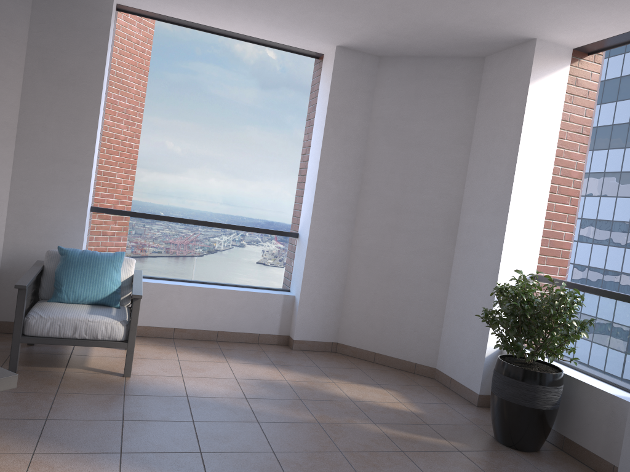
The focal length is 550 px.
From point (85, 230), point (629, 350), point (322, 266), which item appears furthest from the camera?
point (322, 266)

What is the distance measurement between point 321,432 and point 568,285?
211cm

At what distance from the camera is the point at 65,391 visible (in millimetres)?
3435

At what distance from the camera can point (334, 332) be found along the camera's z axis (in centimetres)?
534

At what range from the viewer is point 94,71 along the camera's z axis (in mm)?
4468

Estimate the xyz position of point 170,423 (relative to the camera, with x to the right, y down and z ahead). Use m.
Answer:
(-0.85, 1.10, 3.19)

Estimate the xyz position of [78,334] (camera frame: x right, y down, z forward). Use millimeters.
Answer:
(-1612, 673, 3719)

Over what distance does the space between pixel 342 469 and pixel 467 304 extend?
2.13m

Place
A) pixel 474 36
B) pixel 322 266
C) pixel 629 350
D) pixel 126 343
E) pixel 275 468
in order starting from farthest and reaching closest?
pixel 322 266 → pixel 474 36 → pixel 126 343 → pixel 629 350 → pixel 275 468

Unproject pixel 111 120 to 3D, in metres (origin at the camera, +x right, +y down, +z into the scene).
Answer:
(-2.65, -1.50, 7.11)

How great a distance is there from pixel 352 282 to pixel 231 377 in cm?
164

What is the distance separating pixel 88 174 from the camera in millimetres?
4521

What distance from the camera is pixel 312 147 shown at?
5.41 meters

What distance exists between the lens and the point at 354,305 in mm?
5288

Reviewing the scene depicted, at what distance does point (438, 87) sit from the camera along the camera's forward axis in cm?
497

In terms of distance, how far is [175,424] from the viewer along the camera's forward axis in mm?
3175

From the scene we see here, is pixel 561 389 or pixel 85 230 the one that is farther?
pixel 85 230

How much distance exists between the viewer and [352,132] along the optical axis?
521cm

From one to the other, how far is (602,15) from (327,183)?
256 cm

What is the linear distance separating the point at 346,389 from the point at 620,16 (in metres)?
3.25

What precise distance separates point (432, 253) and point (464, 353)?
0.94 meters

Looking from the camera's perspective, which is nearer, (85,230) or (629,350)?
(629,350)

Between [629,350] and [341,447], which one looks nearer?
[341,447]
